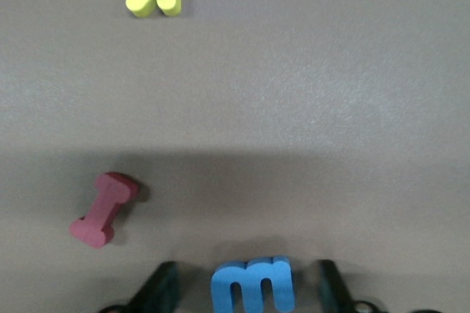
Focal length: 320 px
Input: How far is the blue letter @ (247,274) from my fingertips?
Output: 26 millimetres
